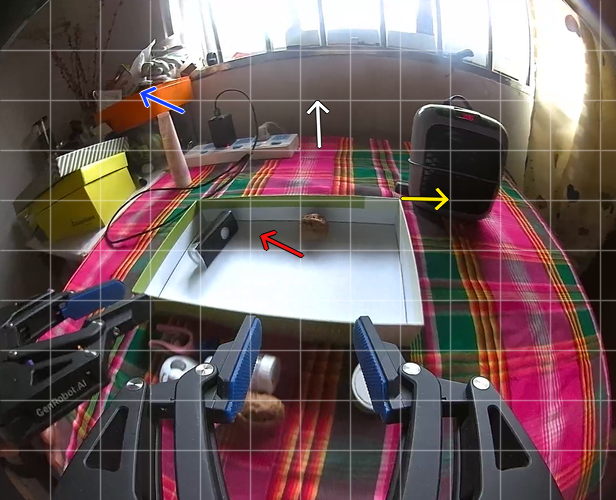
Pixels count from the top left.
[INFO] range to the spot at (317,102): 51.1 cm.
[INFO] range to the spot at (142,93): 36.5 cm.
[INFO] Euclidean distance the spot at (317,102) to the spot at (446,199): 42.0 cm.
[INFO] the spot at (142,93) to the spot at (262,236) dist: 47.2 cm.
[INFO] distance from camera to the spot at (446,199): 24.6 cm.
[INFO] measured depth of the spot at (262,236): 26.5 cm.
